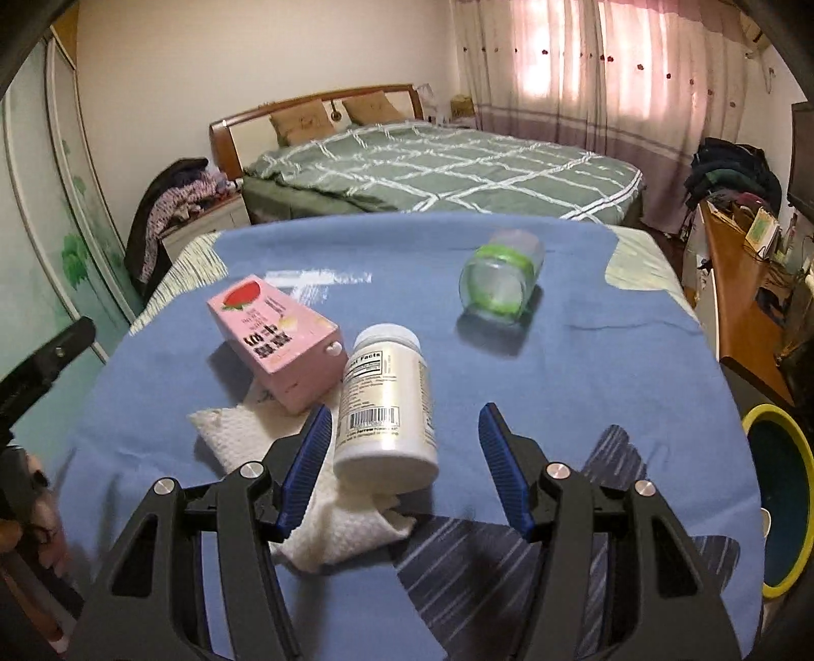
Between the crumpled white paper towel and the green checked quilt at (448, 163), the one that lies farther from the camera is the green checked quilt.
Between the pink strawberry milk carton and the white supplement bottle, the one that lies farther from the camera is the pink strawberry milk carton.
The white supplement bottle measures 0.041 metres across.
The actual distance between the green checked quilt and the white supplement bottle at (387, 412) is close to 1.417 metres.
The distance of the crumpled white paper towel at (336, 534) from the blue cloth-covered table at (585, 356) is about 0.186 metres.
